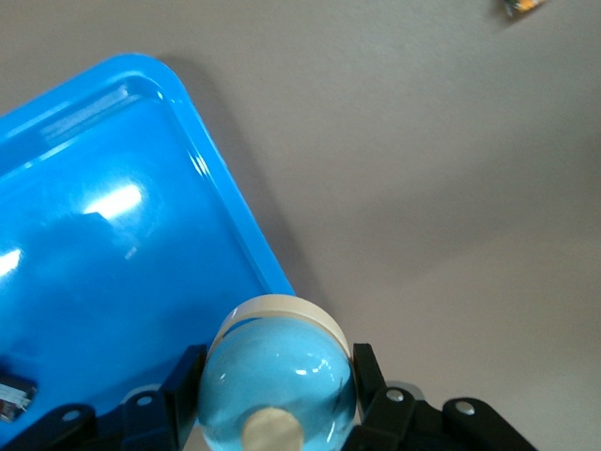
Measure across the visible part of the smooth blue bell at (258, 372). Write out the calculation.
Real size: about 5.4 cm
Edges: (203, 372), (353, 372)
Apparent size = 353 - 203 = 150 px
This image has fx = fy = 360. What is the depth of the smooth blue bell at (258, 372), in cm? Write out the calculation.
Distance = focal length * real size / apparent size = 360 * 5.4 / 150 = 13.0 cm
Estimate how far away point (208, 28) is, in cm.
26.1
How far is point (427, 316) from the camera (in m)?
0.31
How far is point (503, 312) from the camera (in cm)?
31.3
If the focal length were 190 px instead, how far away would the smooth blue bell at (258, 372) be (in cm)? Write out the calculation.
Distance = focal length * real size / apparent size = 190 * 5.4 / 150 = 6.8 cm
